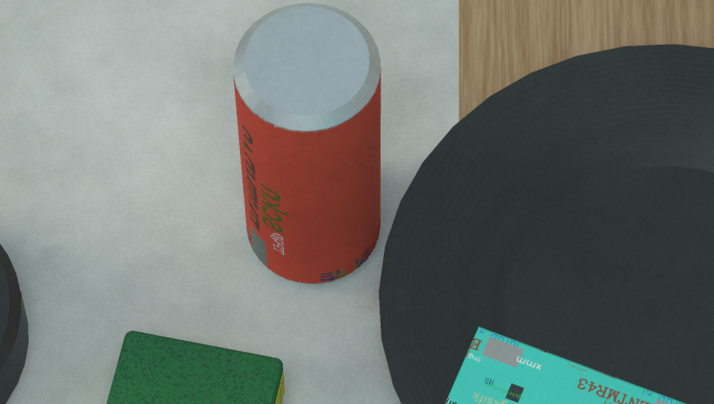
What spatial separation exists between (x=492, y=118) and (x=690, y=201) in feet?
0.279

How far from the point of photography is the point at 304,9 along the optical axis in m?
1.056

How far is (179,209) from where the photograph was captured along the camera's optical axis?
1.170 meters

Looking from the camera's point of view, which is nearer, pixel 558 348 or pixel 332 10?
pixel 332 10

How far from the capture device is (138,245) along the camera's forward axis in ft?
3.814

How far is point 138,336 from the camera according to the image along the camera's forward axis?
111.5 cm

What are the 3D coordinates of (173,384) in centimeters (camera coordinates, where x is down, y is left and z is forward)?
(6.9, 7.0, 110.6)

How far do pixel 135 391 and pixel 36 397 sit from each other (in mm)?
49

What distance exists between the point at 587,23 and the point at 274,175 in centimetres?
19.3

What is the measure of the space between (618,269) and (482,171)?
0.067 metres

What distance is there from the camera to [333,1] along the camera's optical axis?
1.214 meters

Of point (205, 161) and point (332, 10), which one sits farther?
point (205, 161)

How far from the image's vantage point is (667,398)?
0.923 m

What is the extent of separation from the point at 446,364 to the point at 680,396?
3.58 inches

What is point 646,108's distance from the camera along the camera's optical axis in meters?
1.176

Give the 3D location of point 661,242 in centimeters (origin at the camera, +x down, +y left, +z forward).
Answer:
(1.6, -12.0, 115.6)

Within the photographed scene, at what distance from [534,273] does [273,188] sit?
0.125 m

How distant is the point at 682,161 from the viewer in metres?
1.172

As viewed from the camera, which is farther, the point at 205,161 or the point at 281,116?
the point at 205,161

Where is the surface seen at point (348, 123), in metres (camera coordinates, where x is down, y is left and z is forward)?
(-0.028, 0.003, 1.042)

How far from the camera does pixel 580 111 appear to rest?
117.4 centimetres
